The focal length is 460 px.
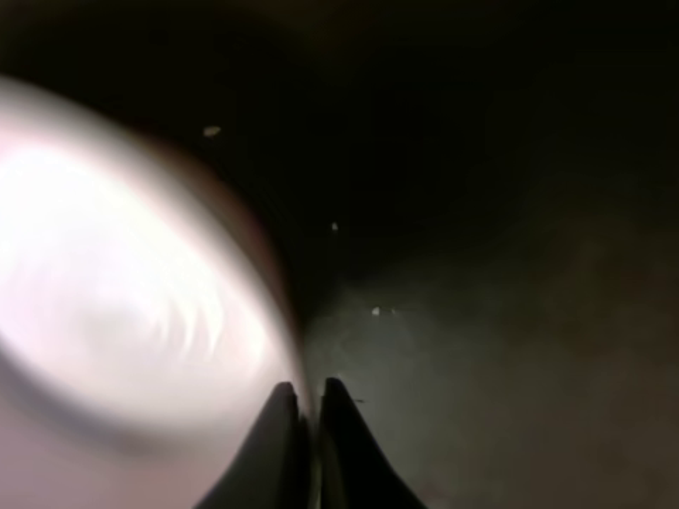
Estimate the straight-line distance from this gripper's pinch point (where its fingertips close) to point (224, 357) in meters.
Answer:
0.040

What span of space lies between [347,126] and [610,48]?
5.6 centimetres

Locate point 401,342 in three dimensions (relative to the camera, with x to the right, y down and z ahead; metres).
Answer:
(0.016, 0.023, 0.124)

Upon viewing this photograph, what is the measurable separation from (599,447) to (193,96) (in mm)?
141

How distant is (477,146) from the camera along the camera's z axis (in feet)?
0.349

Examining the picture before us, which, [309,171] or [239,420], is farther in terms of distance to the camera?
[239,420]

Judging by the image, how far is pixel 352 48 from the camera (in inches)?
3.96

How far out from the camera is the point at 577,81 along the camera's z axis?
0.101 metres

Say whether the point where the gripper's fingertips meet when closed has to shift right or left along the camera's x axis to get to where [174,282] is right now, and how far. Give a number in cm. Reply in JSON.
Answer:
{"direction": "left", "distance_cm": 3.6}

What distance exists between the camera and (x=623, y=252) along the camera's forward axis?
0.372 ft

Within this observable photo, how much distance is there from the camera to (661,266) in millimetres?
114

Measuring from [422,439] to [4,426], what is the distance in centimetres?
12.5

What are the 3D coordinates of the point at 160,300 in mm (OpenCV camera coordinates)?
(-49, 13, 122)

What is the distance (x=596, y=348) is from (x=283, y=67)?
10.4 cm

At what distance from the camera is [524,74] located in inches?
3.98

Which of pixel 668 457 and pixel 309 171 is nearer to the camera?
pixel 309 171

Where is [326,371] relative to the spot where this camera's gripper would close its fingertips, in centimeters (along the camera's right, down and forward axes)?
(0.5, -0.2, 3.3)

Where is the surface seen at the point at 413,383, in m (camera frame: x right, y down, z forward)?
(0.020, 0.035, 0.128)

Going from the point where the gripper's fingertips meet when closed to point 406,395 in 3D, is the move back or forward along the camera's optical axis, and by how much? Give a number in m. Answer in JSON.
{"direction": "forward", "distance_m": 0.034}

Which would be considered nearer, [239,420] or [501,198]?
[501,198]

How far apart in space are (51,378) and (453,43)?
142 mm

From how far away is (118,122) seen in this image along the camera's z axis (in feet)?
0.354

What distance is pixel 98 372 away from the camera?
0.129 metres

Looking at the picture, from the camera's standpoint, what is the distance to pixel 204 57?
0.334ft

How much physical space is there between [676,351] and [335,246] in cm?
8.9
